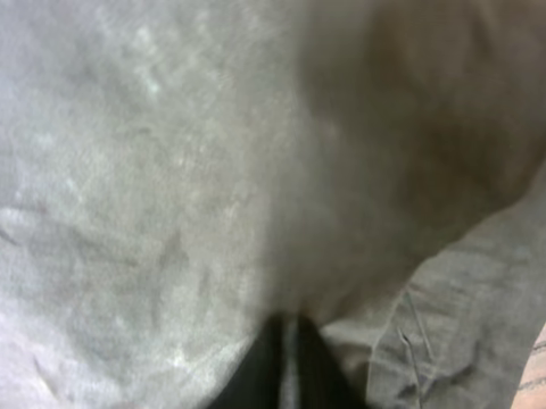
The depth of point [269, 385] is 6.2 cm.
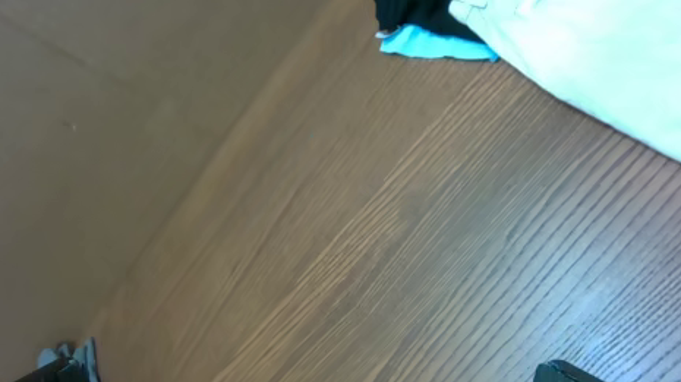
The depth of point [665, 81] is 39.5 cm.
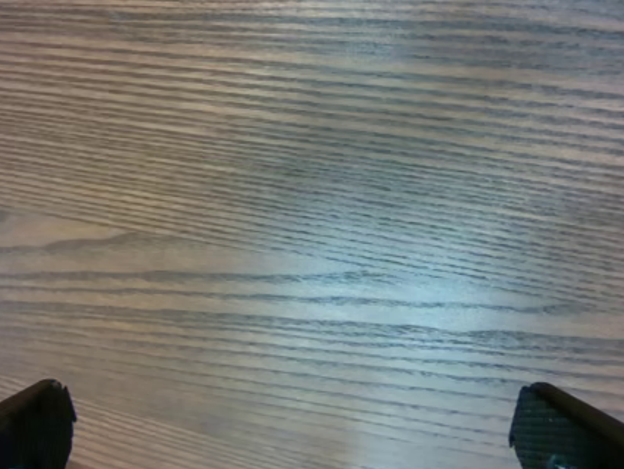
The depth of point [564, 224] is 16.2 cm.
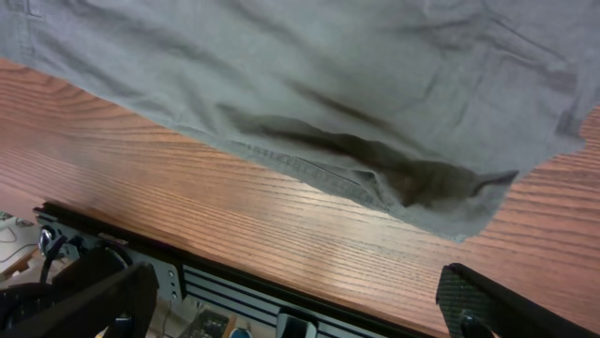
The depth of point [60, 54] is 30.5 cm.
